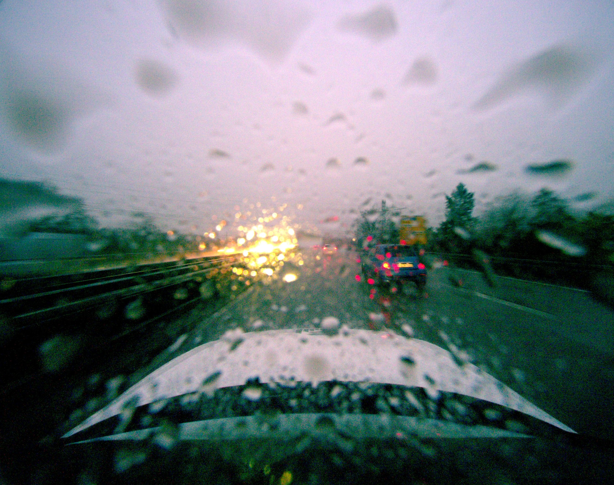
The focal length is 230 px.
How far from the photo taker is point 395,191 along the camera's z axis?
25931 millimetres

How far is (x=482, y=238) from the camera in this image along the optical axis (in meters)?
17.0

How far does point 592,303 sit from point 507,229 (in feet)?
41.2

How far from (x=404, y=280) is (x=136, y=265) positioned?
23.4 ft

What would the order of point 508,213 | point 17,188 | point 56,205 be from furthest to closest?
point 56,205, point 17,188, point 508,213

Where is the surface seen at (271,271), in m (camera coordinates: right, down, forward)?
(-2.22, 1.67, 12.79)

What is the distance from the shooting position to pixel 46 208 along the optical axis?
3150 cm

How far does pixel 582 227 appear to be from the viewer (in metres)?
17.4

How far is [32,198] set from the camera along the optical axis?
30246 millimetres

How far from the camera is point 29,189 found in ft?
97.7

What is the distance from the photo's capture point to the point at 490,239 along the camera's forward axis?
16171 mm

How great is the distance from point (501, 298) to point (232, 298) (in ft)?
23.7

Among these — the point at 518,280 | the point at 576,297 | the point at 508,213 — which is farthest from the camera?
the point at 508,213

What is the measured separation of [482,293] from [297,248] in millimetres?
48045

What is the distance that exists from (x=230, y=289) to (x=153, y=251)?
23231 mm

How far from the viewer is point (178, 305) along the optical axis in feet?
17.5

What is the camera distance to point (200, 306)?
19.0 feet

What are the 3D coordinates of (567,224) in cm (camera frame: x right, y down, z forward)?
(2114, -133, 1896)

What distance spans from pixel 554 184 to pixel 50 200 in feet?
271

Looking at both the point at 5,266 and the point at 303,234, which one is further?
the point at 303,234

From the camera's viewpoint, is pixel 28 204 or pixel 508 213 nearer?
pixel 508 213

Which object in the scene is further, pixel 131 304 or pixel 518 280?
pixel 518 280

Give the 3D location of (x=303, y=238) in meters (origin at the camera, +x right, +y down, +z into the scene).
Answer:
(-1.75, -0.61, 53.82)
